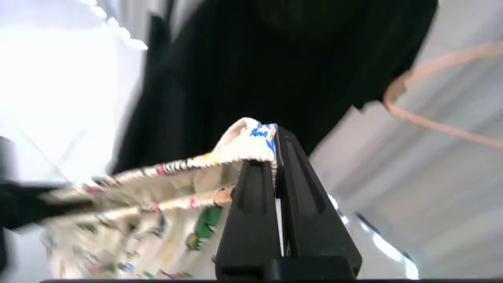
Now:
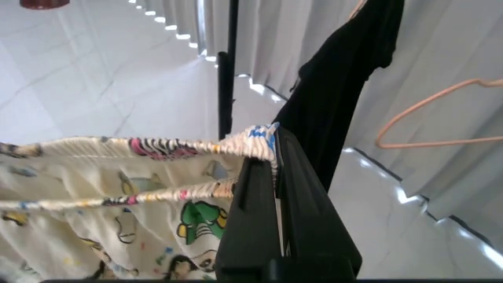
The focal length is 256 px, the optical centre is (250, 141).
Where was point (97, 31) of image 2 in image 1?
out of view
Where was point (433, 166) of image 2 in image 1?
[347, 168]
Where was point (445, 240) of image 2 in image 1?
[351, 234]
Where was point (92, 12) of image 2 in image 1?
out of view
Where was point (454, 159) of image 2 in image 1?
[365, 162]
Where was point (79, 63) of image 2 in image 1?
out of view
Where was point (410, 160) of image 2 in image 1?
[327, 162]
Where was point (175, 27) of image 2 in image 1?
out of view
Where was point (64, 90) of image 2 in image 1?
out of view
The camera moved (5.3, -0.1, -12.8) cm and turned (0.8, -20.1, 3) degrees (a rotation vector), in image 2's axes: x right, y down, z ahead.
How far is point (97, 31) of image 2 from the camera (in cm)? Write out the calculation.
In image 1: out of view, so can't triangulate
Depth by eye ≈ 210.6 cm
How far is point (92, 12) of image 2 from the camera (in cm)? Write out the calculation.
In image 1: out of view, so can't triangulate
Depth by eye ≈ 231.4 cm
